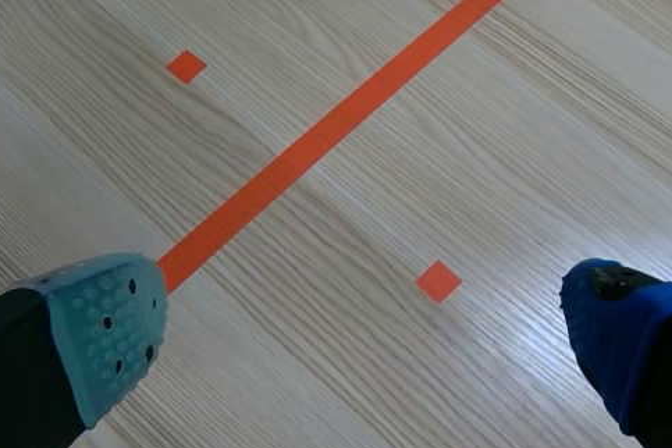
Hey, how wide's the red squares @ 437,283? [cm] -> ~2.0 centimeters
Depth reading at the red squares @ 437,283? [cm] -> ~31.5 centimeters
